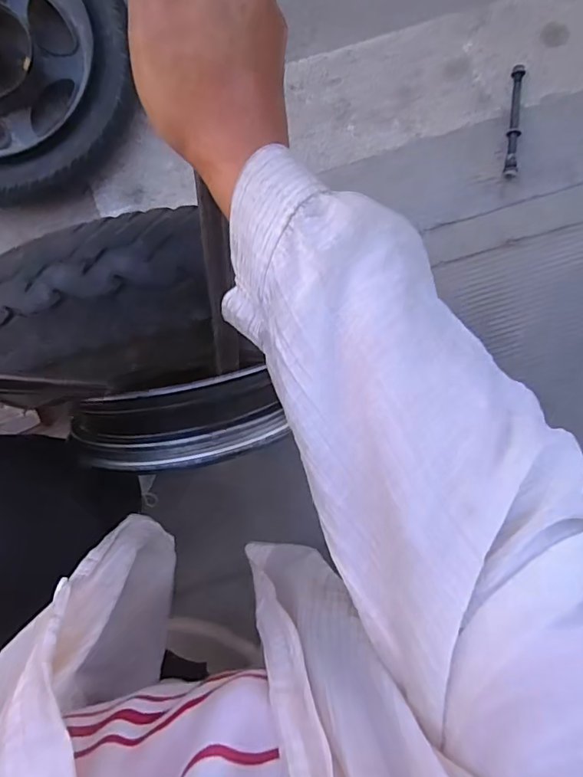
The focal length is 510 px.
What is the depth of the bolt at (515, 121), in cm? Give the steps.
Endpoints: (519, 64), (509, 178)
Real span ≈ 15.4 cm
Apparent span = sqrt((519 - 509)^2 + (178 - 64)^2) = 114 px
Depth = focal length * real span / apparent span = 510 * 15.4 / 114 = 68.9 cm
